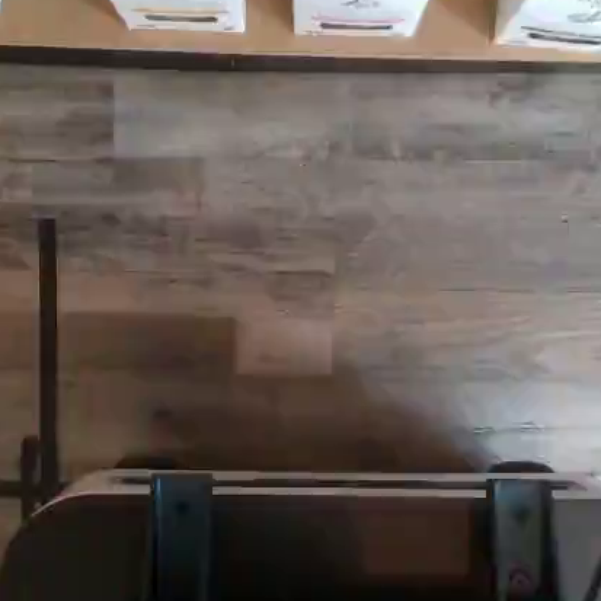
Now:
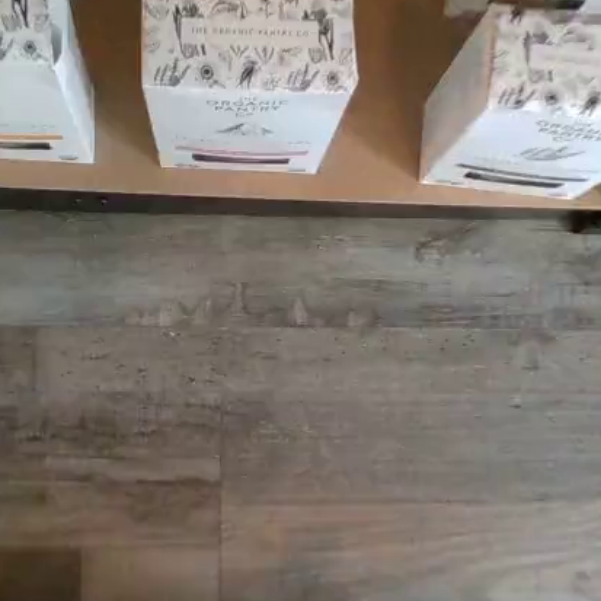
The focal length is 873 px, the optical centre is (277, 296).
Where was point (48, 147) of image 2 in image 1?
[216, 20]
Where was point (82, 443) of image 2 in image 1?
[235, 243]
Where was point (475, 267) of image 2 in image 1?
[537, 112]
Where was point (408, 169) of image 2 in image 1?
[484, 32]
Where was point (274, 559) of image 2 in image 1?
[374, 329]
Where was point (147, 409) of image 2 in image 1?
[282, 220]
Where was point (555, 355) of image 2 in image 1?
[599, 182]
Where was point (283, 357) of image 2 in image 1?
[383, 182]
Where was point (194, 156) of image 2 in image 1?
[321, 24]
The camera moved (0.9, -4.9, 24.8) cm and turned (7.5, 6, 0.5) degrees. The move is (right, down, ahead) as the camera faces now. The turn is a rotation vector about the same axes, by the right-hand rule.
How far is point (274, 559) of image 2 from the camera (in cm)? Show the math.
In image 1: (374, 329)
Lens distortion: small
Corrected for the turn = (374, 329) rotated by (-7.5, -6, -0.5) degrees = (284, 444)
Shift in y = 444 − 559 = -115 px
Pixels from centre = 444 − 296 = 148 px
Depth = (focal length × move down − pixels from centre × move ahead) ÷ shift = (873 × (-4.9) − 148 × 24.8) ÷ (-115) = (-4277.7 − 3670.4) ÷ (-115) = -7948.1 ÷ (-115) = 69.1 cm
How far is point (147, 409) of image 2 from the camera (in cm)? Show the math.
In image 1: (282, 220)
Lens distortion: small
Corrected for the turn = (282, 220) rotated by (-7.5, -6, -0.5) degrees = (190, 335)
Shift in y = 335 − 409 = -74 px
Pixels from centre = 335 − 296 = 39 px
Depth = (focal length × move down − pixels from centre × move ahead) ÷ shift = (873 × (-4.9) − 39 × 24.8) ÷ (-74) = (-4277.7 − 967.2) ÷ (-74) = -5244.9 ÷ (-74) = 70.9 cm
